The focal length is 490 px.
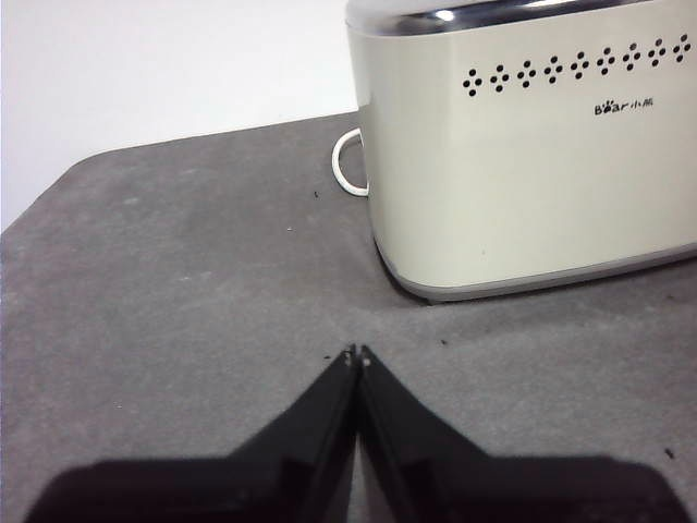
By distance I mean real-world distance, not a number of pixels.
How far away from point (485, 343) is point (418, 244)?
2.88 inches

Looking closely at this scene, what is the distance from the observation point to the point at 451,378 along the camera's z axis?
11.22 inches

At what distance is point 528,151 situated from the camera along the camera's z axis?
0.873ft

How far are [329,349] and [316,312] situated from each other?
41 mm

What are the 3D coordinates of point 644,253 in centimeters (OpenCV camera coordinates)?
(18.4, -0.6, 31.8)

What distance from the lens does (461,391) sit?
0.904ft

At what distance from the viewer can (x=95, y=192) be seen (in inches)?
24.28

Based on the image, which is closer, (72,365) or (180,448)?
(180,448)

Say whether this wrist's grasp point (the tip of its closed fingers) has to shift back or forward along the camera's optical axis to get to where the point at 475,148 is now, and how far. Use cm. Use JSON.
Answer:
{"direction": "forward", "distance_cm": 13.0}

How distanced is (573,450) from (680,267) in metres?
0.176

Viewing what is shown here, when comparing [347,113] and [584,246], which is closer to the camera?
[584,246]

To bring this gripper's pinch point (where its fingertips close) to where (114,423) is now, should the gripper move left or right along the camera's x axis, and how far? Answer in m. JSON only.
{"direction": "left", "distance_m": 0.143}

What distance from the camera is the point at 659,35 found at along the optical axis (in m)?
0.240

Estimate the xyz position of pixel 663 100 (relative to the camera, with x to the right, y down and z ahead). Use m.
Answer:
(0.160, -0.084, 0.259)

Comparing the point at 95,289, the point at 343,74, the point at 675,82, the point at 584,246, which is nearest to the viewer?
the point at 675,82

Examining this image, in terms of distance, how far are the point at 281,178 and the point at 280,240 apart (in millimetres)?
146

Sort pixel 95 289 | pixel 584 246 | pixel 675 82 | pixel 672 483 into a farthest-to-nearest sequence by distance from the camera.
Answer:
pixel 95 289 → pixel 584 246 → pixel 675 82 → pixel 672 483

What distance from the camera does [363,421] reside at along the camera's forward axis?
0.109 metres

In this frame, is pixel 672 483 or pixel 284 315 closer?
pixel 672 483

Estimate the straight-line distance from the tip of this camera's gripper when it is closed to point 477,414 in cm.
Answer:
15.4

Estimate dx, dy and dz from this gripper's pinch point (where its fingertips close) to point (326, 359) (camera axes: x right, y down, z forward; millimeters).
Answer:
(-19, 35, 180)

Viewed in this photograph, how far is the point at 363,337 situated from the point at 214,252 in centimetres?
19.1

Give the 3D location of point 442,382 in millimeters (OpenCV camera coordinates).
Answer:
(49, 69, 283)

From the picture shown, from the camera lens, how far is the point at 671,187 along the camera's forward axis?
0.954 feet

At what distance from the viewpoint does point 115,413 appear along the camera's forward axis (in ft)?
0.986

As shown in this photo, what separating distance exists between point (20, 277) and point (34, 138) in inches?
14.46

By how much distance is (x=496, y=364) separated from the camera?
289 mm
